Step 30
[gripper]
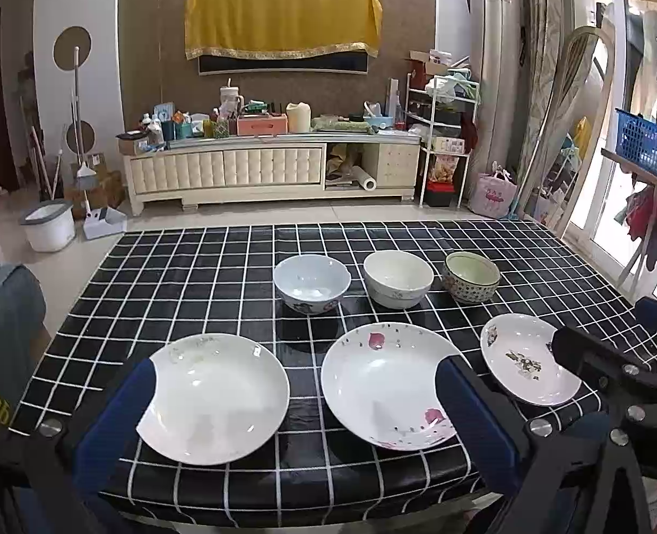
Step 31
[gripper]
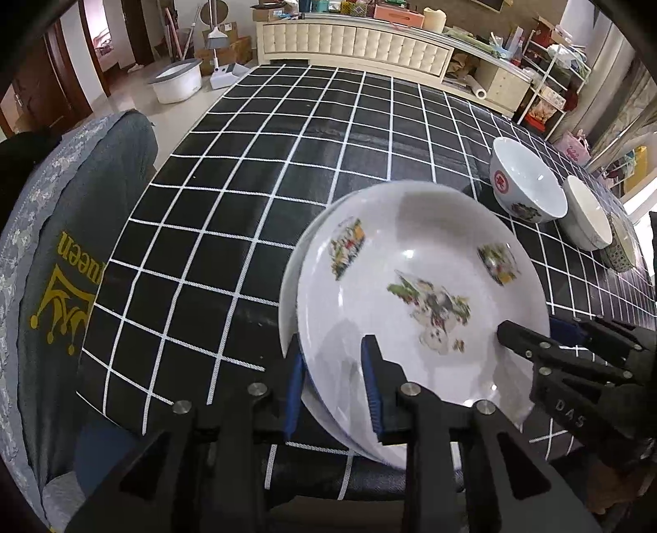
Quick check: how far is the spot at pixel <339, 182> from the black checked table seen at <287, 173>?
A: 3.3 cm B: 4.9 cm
B
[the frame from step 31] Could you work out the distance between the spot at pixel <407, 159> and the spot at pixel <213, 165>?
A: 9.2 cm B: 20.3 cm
B
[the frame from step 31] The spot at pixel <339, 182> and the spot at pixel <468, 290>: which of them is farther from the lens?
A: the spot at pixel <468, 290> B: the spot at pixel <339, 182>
B
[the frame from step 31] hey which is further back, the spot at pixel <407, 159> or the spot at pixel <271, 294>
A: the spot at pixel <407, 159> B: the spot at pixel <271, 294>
A
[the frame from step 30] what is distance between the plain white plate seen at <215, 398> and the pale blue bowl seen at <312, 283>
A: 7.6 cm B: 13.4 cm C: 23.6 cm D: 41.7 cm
C
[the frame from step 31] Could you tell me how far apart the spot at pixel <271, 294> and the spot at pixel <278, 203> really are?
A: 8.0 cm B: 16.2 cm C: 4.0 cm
A
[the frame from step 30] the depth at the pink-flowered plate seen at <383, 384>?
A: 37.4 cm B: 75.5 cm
A
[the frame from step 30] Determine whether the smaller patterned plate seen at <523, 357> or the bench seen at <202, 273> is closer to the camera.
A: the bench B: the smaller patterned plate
B
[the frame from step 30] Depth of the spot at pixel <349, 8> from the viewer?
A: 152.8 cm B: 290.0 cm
A
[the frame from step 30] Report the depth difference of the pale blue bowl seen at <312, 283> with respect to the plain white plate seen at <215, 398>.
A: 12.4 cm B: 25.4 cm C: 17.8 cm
C
